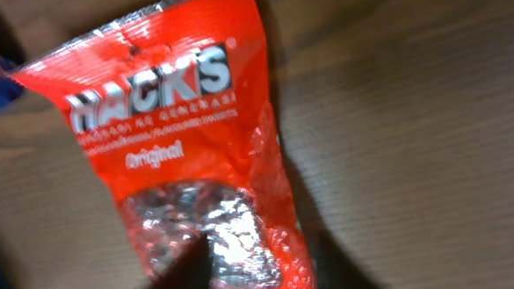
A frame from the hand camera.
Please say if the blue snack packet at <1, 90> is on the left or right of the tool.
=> left
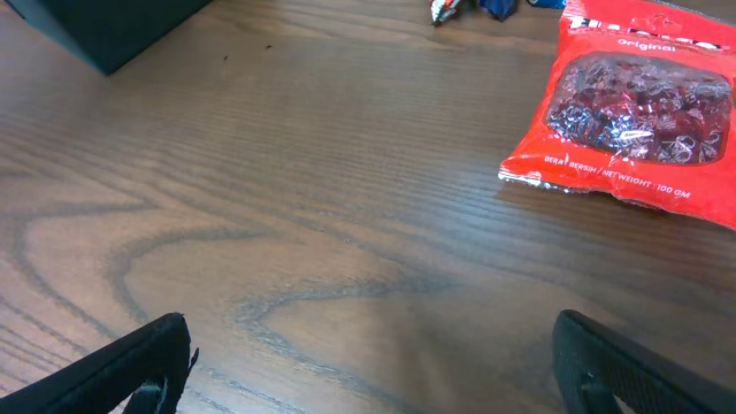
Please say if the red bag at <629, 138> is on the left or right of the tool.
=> right
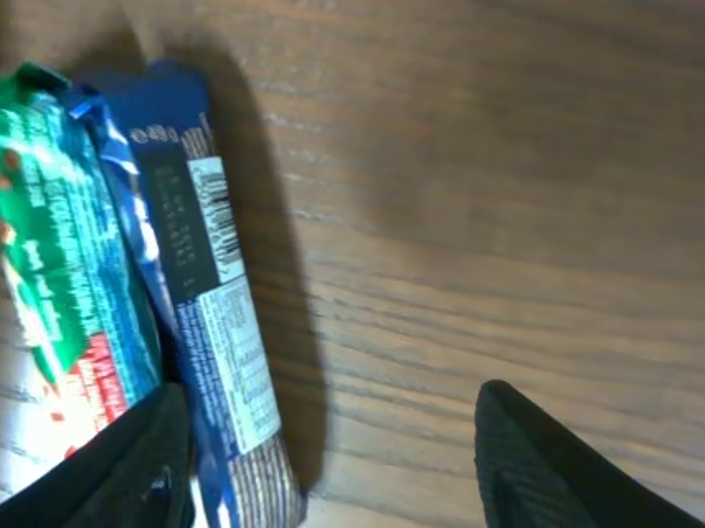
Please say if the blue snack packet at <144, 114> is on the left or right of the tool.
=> left
